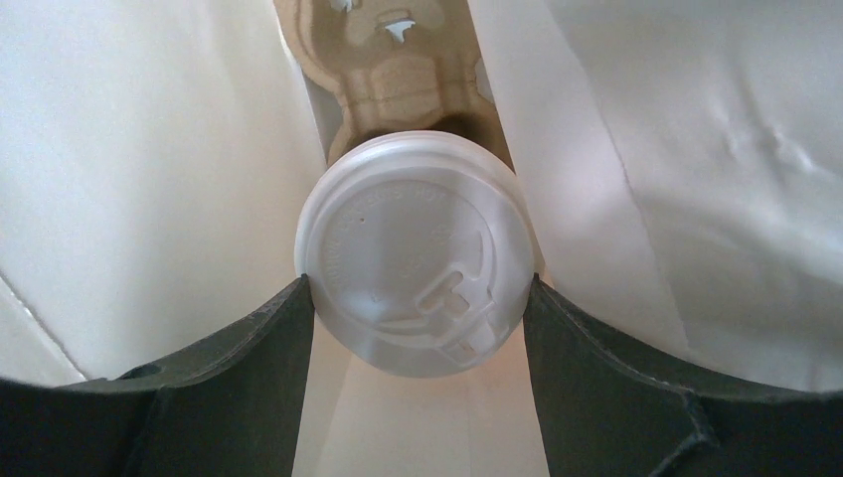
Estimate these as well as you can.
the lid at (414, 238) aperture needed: 7.8 cm
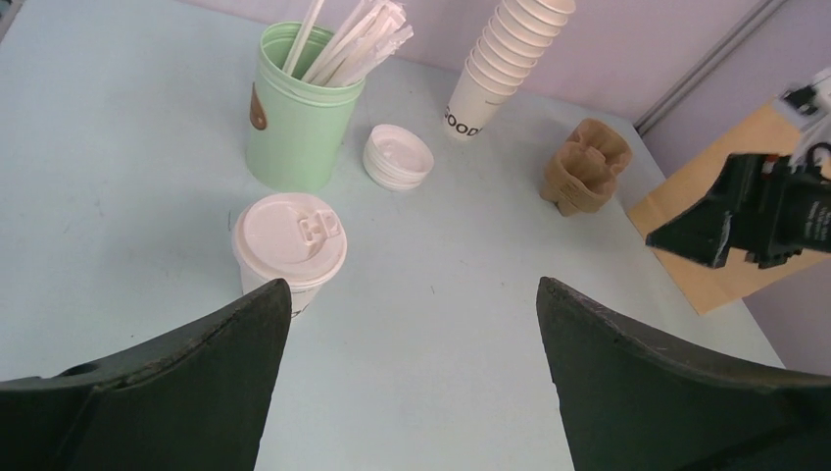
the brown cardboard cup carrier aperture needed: 10.6 cm
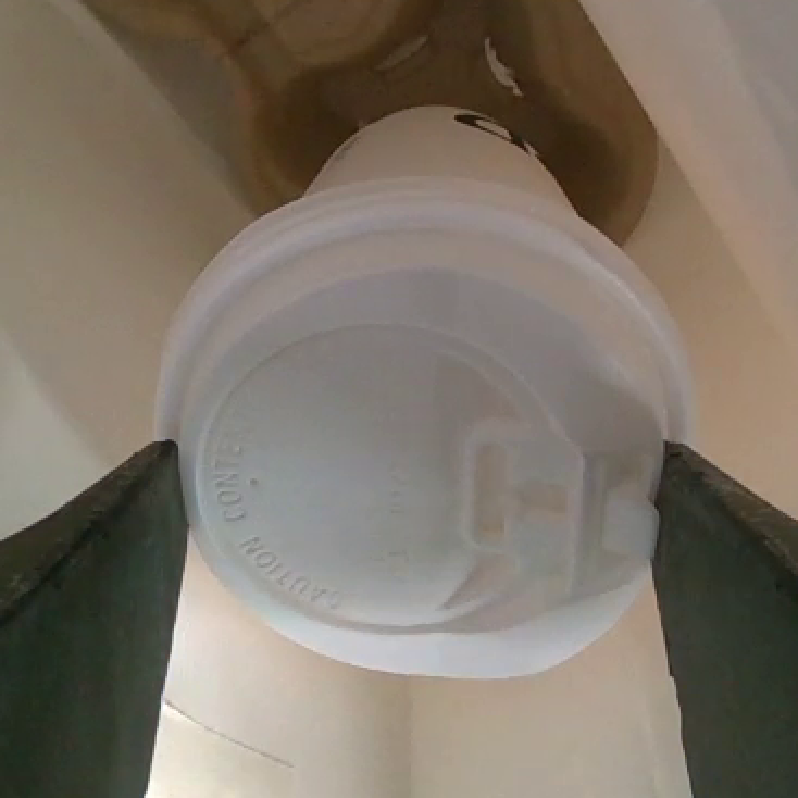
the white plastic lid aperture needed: 8.3 cm
